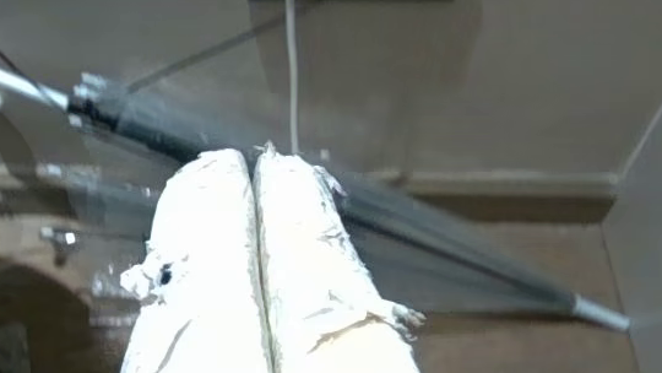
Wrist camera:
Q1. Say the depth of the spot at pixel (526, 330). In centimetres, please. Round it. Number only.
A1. 87

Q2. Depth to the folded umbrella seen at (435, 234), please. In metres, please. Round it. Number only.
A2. 0.83

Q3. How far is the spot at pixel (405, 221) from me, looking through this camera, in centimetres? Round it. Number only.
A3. 81

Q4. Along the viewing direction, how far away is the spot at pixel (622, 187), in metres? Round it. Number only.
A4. 0.90

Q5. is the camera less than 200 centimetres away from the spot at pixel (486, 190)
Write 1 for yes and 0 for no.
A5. 1

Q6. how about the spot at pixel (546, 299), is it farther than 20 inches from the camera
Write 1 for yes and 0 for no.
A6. 1

